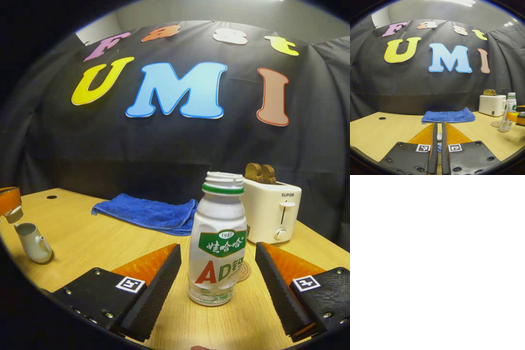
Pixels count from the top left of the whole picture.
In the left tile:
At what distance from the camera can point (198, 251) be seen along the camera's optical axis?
116mm

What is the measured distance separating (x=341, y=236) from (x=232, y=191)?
1.978 feet

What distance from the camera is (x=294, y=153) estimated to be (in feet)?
1.41

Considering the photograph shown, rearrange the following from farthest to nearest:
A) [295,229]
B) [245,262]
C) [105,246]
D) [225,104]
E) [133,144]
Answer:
[133,144]
[225,104]
[295,229]
[105,246]
[245,262]

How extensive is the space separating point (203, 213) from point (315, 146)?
58.0 centimetres

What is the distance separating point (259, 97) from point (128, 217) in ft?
1.98

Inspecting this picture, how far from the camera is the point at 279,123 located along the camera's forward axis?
0.42 m

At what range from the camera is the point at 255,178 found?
1.097ft

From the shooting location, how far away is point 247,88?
42.0 centimetres

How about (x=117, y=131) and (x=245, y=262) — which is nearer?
(x=245, y=262)

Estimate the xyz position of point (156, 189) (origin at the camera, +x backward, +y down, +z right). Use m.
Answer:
(-0.522, 0.056, -0.063)

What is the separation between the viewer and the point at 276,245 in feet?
0.87

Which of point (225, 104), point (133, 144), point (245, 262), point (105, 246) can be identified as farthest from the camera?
point (133, 144)

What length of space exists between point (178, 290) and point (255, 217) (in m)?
0.22

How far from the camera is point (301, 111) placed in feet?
1.31

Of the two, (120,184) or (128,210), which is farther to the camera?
(120,184)

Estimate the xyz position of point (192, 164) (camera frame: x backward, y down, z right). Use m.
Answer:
(-0.480, -0.037, 0.055)

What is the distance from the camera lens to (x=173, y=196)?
515mm

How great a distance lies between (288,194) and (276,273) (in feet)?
0.78

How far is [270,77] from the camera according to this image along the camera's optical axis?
1.315 feet

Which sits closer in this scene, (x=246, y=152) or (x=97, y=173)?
(x=246, y=152)

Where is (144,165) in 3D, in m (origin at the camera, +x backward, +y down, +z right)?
(-0.510, -0.037, -0.104)

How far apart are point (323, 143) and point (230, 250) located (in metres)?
0.59
